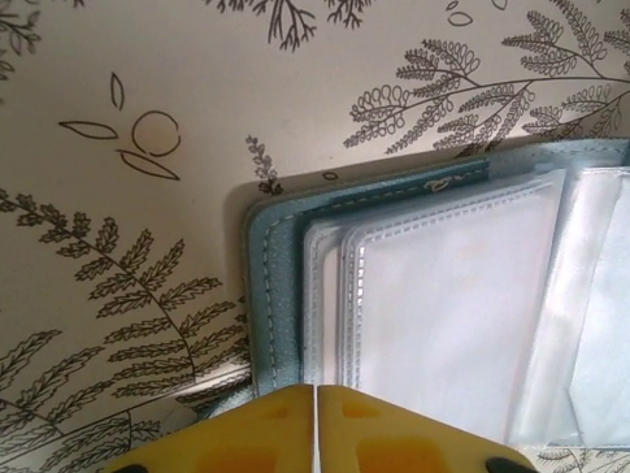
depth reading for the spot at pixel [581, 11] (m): 0.112
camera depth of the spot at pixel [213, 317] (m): 0.097
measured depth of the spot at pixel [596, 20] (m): 0.116
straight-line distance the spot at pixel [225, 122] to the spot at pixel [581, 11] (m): 0.086
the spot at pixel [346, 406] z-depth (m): 0.081
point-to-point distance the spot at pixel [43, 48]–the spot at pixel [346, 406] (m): 0.068
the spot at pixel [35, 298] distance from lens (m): 0.078
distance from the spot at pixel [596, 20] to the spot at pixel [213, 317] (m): 0.109
